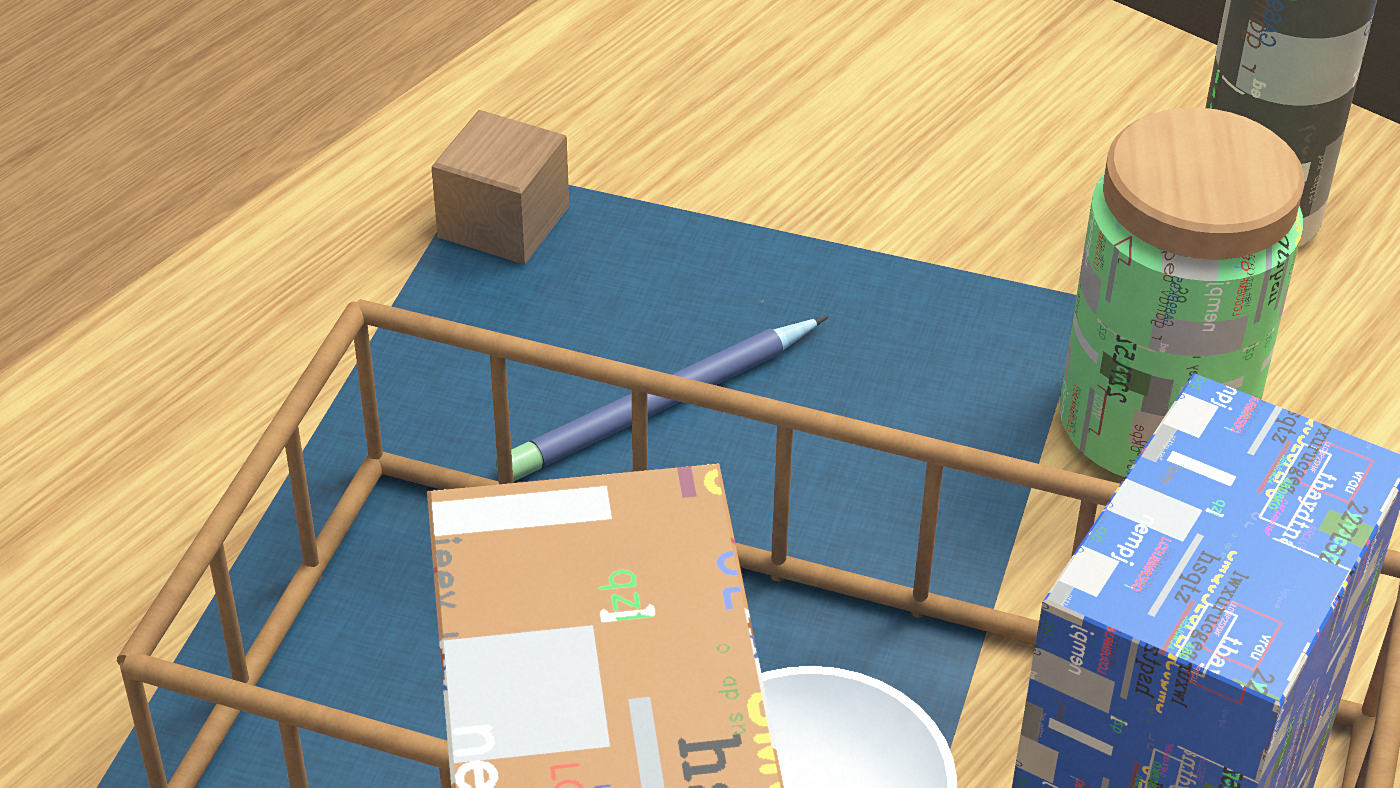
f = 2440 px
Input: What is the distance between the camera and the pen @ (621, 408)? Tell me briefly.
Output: The pen @ (621, 408) sits about 87.6 cm away.
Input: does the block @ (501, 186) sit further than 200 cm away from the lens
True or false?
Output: false
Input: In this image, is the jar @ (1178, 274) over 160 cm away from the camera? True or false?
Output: false
